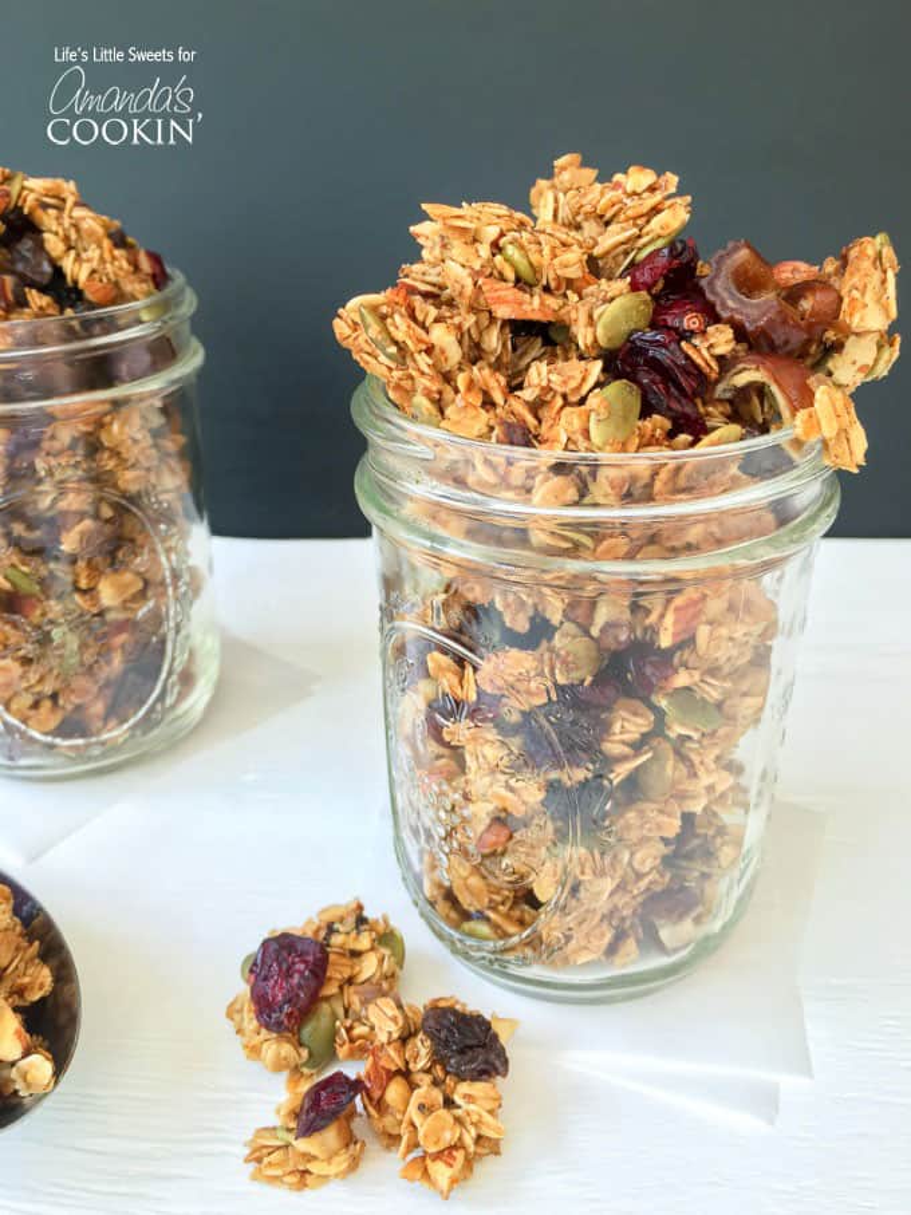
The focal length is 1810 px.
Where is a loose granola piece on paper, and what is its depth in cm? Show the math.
Location: (434, 1096)
Edges: (429, 1002), (442, 1195)
Apparent size = sqrt((442 - 429)^2 + (1195 - 1002)^2) = 193 px
Physical size ≈ 3.5 cm
Distance from the camera = focal length * physical size / apparent size = 1810 * 3.5 / 193 = 32.8 cm
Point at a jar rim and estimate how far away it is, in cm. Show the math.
Location: (568, 456)
Edges: (379, 419), (809, 456)
Apparent size = sqrt((809 - 379)^2 + (456 - 419)^2) = 432 px
Physical size ≈ 7.4 cm
Distance from the camera = focal length * physical size / apparent size = 1810 * 7.4 / 432 = 31.0 cm
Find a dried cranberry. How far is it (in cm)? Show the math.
Location: (663, 378)
Edges: (633, 334), (702, 434)
Apparent size = sqrt((702 - 633)^2 + (434 - 334)^2) = 121 px
Physical size ≈ 2.1 cm
Distance from the camera = focal length * physical size / apparent size = 1810 * 2.1 / 121 = 31.4 cm
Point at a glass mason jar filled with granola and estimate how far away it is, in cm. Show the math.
Location: (602, 561)
Edges: (555, 990), (635, 166)
Apparent size = sqrt((635 - 555)^2 + (990 - 166)^2) = 828 px
Physical size ≈ 15.0 cm
Distance from the camera = focal length * physical size / apparent size = 1810 * 15.0 / 828 = 32.8 cm
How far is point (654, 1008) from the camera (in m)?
0.363
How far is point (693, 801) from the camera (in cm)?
33.0
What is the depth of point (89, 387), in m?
0.408
